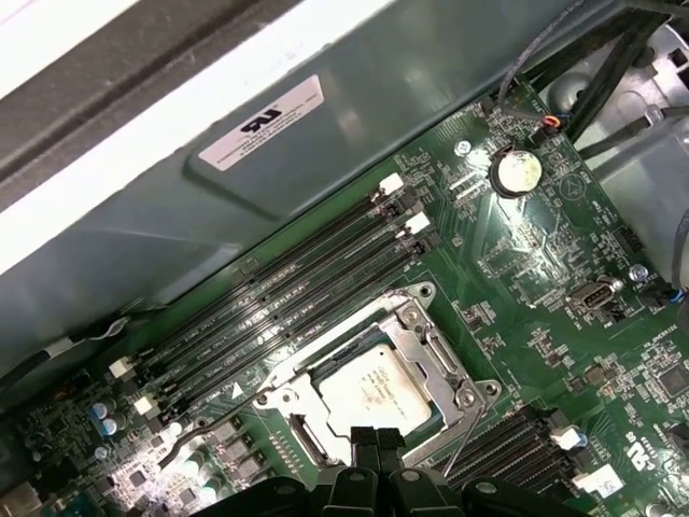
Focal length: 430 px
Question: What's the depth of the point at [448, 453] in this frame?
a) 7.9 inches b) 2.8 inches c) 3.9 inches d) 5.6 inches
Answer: a

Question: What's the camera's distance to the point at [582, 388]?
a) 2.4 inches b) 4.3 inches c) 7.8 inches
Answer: c

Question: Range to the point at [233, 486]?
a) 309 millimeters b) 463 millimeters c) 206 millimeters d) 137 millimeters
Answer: c

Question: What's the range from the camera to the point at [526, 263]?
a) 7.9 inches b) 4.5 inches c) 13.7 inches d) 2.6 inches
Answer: a

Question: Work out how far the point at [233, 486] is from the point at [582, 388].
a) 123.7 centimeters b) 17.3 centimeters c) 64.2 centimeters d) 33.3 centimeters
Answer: b

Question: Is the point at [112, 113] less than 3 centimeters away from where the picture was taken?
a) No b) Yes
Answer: a

